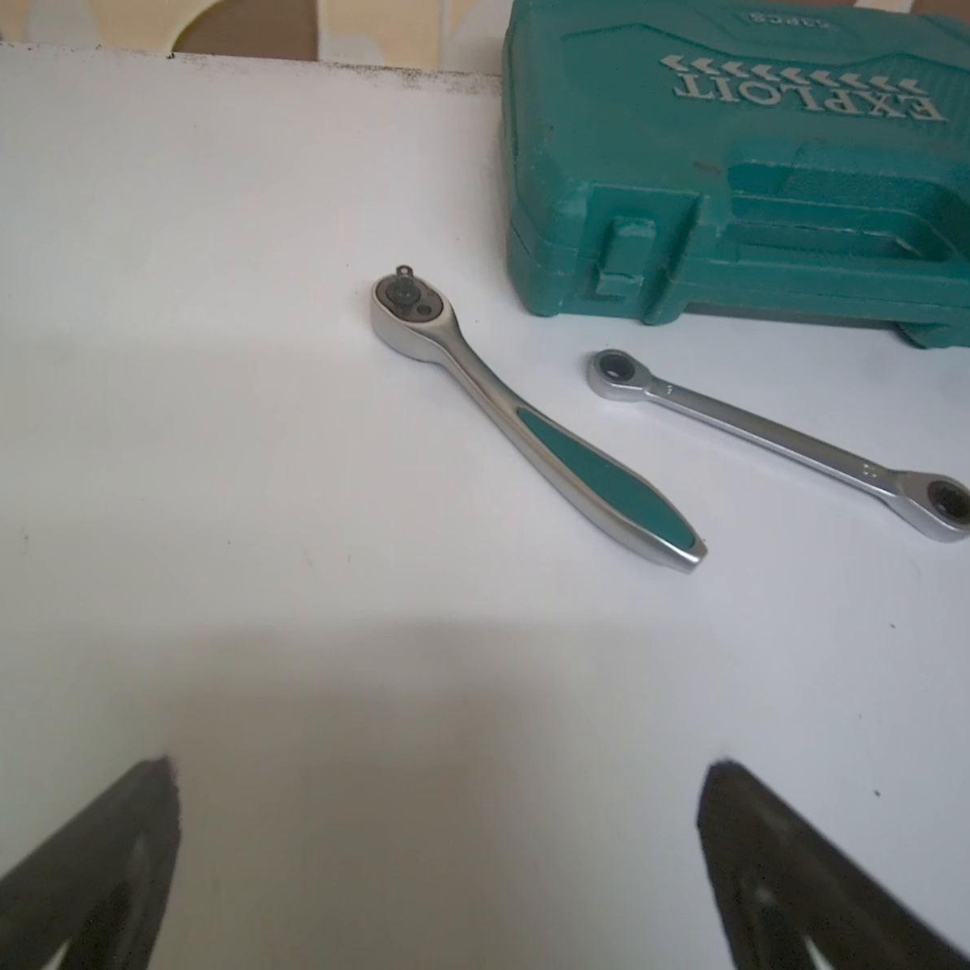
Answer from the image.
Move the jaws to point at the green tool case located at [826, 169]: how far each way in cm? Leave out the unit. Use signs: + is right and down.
+15.1, -9.5

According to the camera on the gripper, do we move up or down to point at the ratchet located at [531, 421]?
up

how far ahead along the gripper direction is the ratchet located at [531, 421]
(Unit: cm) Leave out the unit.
11.9

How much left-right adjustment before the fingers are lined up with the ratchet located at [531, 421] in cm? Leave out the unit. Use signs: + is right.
+3.3

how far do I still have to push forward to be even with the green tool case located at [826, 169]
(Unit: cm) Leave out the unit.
17.9

